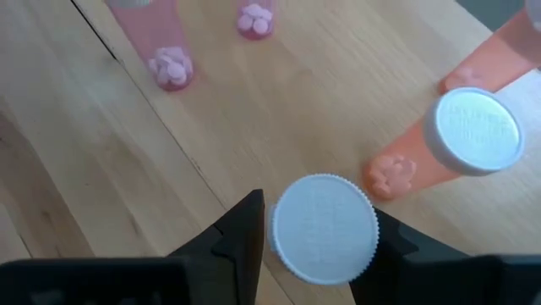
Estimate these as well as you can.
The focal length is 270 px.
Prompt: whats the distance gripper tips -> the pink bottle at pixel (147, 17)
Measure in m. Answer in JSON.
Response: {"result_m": 0.089}

